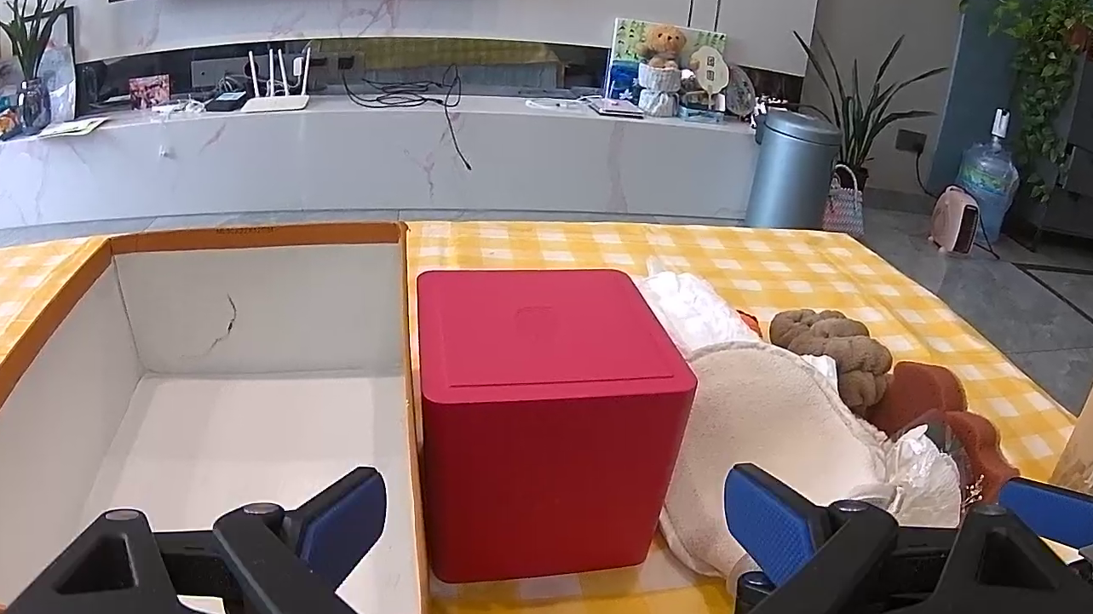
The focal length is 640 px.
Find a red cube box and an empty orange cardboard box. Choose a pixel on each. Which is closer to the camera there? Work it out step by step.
Red cube box: pixel (552, 421), depth ≈ 24.7 cm
Empty orange cardboard box: pixel (152, 404), depth ≈ 36.2 cm
Depths: 24.7 < 36.2
Closer: red cube box
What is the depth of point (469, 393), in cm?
23.8
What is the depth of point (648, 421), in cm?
25.8
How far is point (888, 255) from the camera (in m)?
1.86
